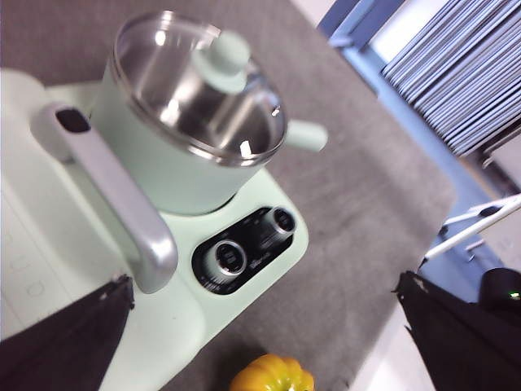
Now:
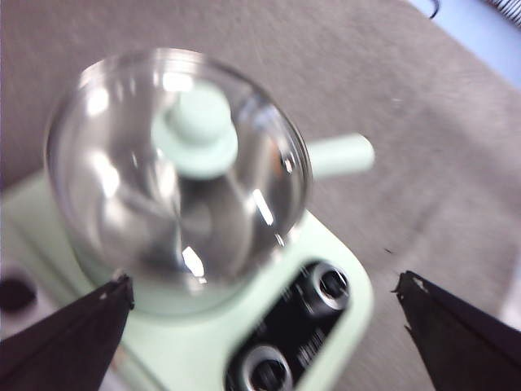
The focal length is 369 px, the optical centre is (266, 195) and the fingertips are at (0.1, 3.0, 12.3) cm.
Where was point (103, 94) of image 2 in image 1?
[163, 35]
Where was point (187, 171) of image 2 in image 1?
[209, 80]
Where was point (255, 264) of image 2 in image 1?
[232, 159]
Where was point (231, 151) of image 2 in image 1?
[239, 87]
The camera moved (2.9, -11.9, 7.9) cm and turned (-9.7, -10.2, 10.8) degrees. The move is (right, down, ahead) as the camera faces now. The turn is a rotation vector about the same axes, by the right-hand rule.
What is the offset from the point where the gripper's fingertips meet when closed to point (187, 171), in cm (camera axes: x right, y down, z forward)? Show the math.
Same point in image 1: (209, 80)
Lens distortion: small
Without the rotation = (209, 80) rotated by (9.7, 10.2, -10.8) degrees = (246, 17)
Shift in y = 17 - 171 = -154 px
Pixels from centre = 17 - 195 = -178 px
Depth = (focal length * move down - pixels from centre * move ahead) / shift = (369 * (-11.9) - (-178) * 7.9) / (-154) = (-4391.1 - (-1406.2)) / (-154) = -2984.9 / (-154) = 19.4 cm
Right of the camera = (x - centre x) * depth / focal length = (187 - 266) * 19.4 / 369 = -4.2 cm
Down from the camera = (y - centre y) * depth / focal length = (171 - 195) * 19.4 / 369 = -1.3 cm
Offset = (right, down, depth) - fingertips = (-4.2, -1.3, 19.4) - (0.1, 3.0, 12.3) = (-4.3, -4.3, 7.1) cm
Is that point where the fingertips would close? no
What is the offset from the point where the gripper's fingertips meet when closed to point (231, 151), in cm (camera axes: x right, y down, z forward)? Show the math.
Same point in image 1: (239, 87)
Lens distortion: small
Without the rotation = (239, 87) rotated by (9.7, 10.2, -10.8) degrees = (278, 17)
Shift in y = 17 - 151 = -134 px
Pixels from centre = 17 - 195 = -178 px
Depth = (focal length * move down - pixels from centre * move ahead) / shift = (369 * (-11.9) - (-178) * 7.9) / (-134) = (-4391.1 - (-1406.2)) / (-134) = -2984.9 / (-134) = 22.3 cm
Right of the camera = (x - centre x) * depth / focal length = (231 - 266) * 22.3 / 369 = -2.1 cm
Down from the camera = (y - centre y) * depth / focal length = (151 - 195) * 22.3 / 369 = -2.7 cm
Offset = (right, down, depth) - fingertips = (-2.1, -2.7, 22.3) - (0.1, 3.0, 12.3) = (-2.2, -5.7, 10.0) cm
Is that point where the fingertips would close? no
